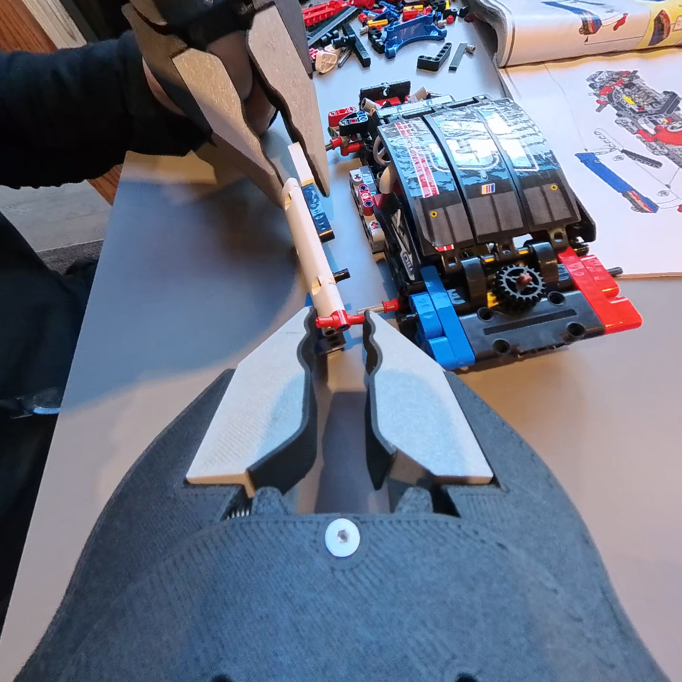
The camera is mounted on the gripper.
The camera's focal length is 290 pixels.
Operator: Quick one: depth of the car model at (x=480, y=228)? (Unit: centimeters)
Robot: 12.9
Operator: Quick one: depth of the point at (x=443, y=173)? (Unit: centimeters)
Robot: 13.5
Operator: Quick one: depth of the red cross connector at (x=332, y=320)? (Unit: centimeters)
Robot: 13.1
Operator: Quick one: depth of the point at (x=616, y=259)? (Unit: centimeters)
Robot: 18.4
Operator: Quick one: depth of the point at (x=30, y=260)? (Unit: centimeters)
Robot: 25.6
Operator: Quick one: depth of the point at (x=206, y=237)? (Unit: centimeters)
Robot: 22.4
